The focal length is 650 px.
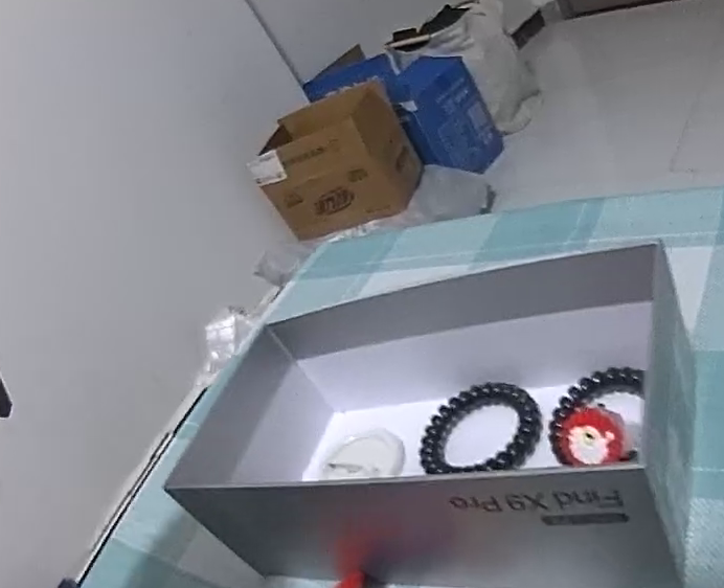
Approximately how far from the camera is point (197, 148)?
126.5 cm

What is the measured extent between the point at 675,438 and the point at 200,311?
1.16 m

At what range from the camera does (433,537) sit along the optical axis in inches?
7.27

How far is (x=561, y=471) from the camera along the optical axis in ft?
0.47

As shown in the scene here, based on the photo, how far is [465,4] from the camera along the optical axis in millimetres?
1549

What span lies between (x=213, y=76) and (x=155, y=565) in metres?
1.18

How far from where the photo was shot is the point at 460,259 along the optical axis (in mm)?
385

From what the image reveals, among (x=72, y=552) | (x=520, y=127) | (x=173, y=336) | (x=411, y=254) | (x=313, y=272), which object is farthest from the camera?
(x=520, y=127)

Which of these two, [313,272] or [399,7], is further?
[399,7]

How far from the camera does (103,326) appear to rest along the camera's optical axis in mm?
1102

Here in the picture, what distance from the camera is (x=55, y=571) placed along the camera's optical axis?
973 mm

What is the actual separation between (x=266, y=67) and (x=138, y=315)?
62.6 centimetres

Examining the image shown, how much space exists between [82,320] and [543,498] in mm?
1068

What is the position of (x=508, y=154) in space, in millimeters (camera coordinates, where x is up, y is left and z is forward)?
(356, -350, 1557)

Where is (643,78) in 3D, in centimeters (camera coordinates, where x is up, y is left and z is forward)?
(62.6, -73.0, 158.8)

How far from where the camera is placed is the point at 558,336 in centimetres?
24.1

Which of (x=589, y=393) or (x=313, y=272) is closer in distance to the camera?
(x=589, y=393)

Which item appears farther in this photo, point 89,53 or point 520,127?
point 520,127

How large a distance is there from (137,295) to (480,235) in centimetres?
90.1

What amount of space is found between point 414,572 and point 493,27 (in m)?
1.61

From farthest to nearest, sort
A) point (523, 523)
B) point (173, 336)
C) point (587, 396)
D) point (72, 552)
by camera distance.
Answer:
point (173, 336)
point (72, 552)
point (587, 396)
point (523, 523)

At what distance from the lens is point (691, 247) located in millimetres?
286

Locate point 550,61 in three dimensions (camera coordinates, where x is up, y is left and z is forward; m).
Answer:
(0.816, -0.596, 2.035)
